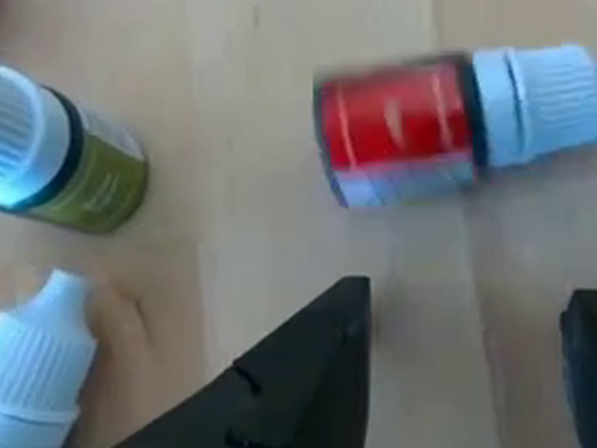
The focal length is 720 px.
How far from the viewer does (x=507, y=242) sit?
11.6cm

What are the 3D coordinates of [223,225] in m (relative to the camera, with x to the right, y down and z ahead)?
(-0.012, 0.000, 0.127)

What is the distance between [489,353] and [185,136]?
0.213ft

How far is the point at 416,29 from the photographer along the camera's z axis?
12.6 centimetres

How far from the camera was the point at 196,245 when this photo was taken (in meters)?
0.128

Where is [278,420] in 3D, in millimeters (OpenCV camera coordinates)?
(-1, 17, 65)

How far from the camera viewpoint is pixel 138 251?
0.129 m

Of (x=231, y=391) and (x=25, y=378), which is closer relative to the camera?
(x=231, y=391)

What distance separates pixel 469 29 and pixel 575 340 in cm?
5.9

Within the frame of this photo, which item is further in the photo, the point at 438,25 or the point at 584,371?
the point at 438,25

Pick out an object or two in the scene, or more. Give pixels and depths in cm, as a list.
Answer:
- red-labelled food coloring bottle (456, 125): 10.0 cm
- olive bottle (3, 145): 9.7 cm

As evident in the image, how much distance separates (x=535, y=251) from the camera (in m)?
0.114

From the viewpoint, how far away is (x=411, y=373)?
0.380 feet

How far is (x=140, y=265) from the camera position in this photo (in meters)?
0.129

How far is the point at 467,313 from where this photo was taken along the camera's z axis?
0.115 metres

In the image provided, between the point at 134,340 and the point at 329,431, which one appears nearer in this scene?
the point at 329,431

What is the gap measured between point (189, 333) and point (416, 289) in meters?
0.039

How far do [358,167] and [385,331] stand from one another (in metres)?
0.030
